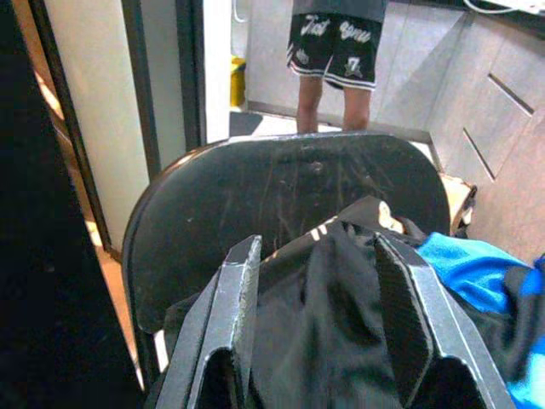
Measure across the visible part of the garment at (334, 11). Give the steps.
True span ~ 28.7 cm
Endpoints: (293, 11), (384, 11)
Span in pixels = 384 - 293 = 91 px
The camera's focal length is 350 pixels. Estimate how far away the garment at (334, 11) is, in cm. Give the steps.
Depth = focal length * true span / span in pixels = 350 * 28.7 / 91 = 110.4 cm
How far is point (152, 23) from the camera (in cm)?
70.6
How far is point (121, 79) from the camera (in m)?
0.755
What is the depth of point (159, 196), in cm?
34.5
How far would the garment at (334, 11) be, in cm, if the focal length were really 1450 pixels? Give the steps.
Depth = focal length * true span / span in pixels = 1450 * 28.7 / 91 = 457.3 cm
